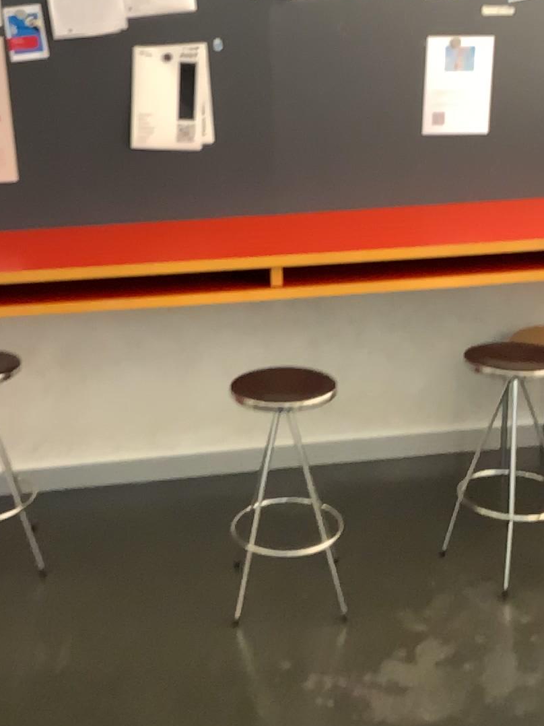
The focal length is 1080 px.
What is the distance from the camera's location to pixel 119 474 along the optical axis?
11.9 ft

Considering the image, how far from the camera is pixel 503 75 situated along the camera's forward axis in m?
3.32

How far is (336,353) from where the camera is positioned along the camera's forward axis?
3.63 m

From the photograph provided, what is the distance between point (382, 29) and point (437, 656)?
5.92 ft

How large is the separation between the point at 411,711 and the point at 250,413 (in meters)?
1.39

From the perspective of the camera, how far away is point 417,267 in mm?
3000

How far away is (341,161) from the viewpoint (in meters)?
3.34

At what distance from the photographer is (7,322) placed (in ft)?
10.7

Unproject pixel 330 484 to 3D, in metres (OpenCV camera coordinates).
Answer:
(0.19, 0.39, 3.56)

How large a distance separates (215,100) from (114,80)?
0.31 metres

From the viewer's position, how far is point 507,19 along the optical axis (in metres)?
3.27

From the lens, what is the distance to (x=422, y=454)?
376 centimetres

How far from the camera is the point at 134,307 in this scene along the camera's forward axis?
2.95 metres

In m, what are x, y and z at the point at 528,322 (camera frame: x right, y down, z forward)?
(0.89, -0.14, 3.73)

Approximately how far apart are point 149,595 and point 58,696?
1.53 ft

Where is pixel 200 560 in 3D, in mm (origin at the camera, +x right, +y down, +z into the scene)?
(-207, 564, 3179)
